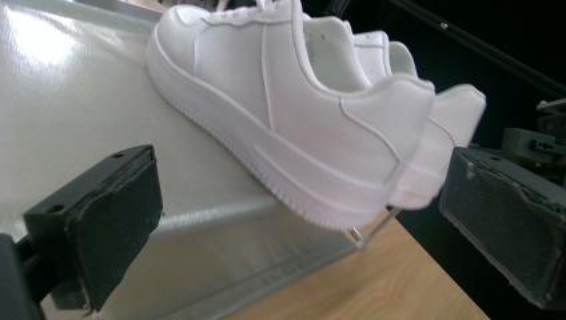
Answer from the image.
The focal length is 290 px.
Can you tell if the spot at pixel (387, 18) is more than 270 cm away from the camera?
no

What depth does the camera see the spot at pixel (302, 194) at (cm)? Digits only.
17.4

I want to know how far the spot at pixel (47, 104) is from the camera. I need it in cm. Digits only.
17.8

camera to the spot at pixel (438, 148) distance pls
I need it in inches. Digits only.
8.4

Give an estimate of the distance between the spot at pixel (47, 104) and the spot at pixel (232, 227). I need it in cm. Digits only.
27.3

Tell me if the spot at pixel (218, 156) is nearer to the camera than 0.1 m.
no

